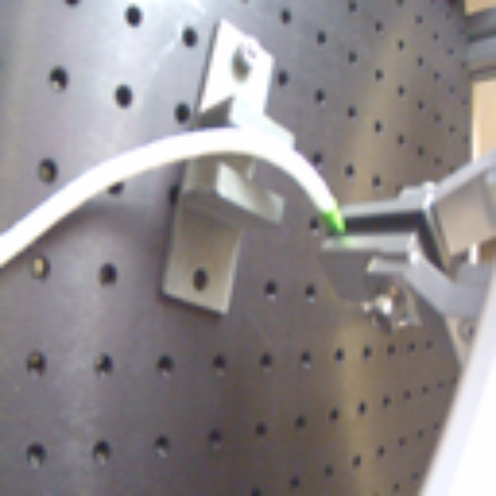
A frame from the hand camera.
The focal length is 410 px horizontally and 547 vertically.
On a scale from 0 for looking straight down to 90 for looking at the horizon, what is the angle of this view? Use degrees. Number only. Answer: 36
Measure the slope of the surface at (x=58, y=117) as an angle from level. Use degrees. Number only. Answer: 0
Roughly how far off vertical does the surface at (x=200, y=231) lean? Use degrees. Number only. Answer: 89
